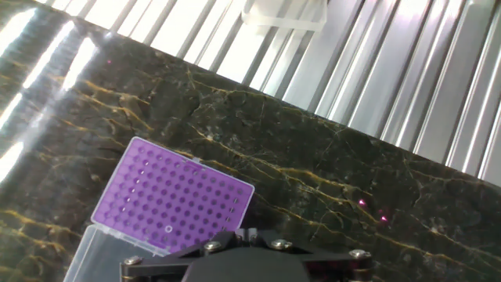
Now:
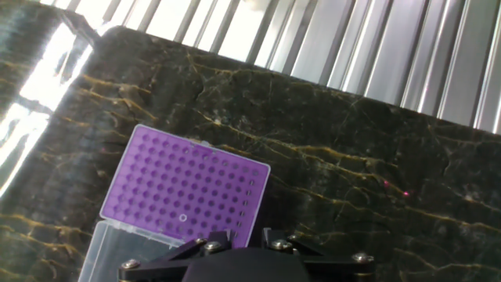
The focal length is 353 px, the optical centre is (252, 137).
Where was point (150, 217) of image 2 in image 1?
[138, 225]
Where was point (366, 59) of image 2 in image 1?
[354, 91]
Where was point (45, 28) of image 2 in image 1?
[54, 32]
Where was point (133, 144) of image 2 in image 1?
[128, 155]
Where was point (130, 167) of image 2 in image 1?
[123, 176]
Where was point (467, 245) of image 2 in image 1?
[428, 274]
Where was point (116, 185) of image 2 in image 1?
[109, 192]
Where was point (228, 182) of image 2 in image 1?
[214, 198]
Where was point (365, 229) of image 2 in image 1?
[337, 251]
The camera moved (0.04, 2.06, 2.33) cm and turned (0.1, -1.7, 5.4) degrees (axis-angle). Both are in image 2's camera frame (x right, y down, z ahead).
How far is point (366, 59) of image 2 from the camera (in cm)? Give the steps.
Match in image 1: (354, 91)
Lens distortion: small
Corrected for the turn = (354, 91) rotated by (-0.1, 1.7, -5.4) degrees = (361, 81)
Disparity in y = 81 - 59 = 22 px
Pixels from centre = 81 - 137 = -56 px
Depth = (focal length * move down - pixels from centre * move ahead) / disparity = (353 * 2.06 - (-56) * 2.33) / 22 = (727.18 - (-130.48)) / 22 = 857.66 / 22 = 39.0 cm
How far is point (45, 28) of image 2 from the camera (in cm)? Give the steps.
Match in image 1: (54, 32)
Lens distortion: small
Corrected for the turn = (54, 32) rotated by (-0.1, 1.7, -5.4) degrees = (59, 53)
Disparity in y = 53 - 28 = 25 px
Pixels from centre = 53 - 137 = -84 px
Depth = (focal length * move down - pixels from centre * move ahead) / disparity = (353 * 2.06 - (-84) * 2.33) / 25 = (727.18 - (-195.72)) / 25 = 922.9 / 25 = 36.9 cm
